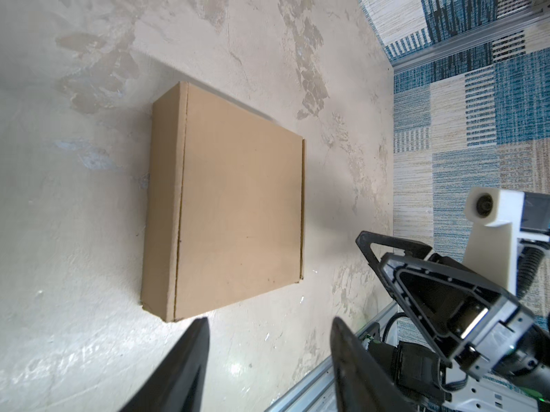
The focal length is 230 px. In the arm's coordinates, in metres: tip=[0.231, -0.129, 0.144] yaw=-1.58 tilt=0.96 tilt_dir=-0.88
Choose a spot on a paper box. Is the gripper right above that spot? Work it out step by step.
Paper box: pixel (237, 207)
Going straight down, the gripper lands at: (169, 291)
Gap right in the picture ≈ 0.052 m
Gap up in the picture ≈ 0.053 m
Picture right, in the arm's axes = (cos(yaw), sin(yaw)) = (cos(-1.58), sin(-1.58)) = (-0.009, -1.000)
Picture up, in the arm's axes = (-sin(yaw), cos(yaw)) = (1.000, -0.009)
Move = gap right · picture right + gap up · picture up = 0.052 · (-0.009, -1.000) + 0.053 · (1.000, -0.009) = (0.053, -0.052) m
New position = tip + move = (0.231, -0.129) + (0.053, -0.052) = (0.284, -0.181) m
Length of the move = √(0.053² + (-0.052)²) = 0.074 m
Lined up (within 0.02 m)? 0.074 ≥ 0.02, so no
